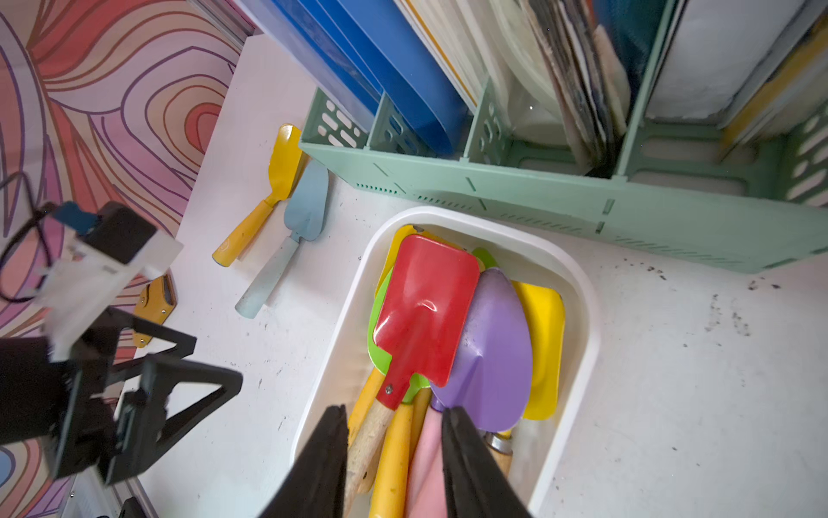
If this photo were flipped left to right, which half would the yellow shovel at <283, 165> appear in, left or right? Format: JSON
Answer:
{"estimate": "right"}
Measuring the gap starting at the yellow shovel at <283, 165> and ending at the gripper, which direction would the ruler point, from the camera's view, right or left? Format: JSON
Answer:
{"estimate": "right"}
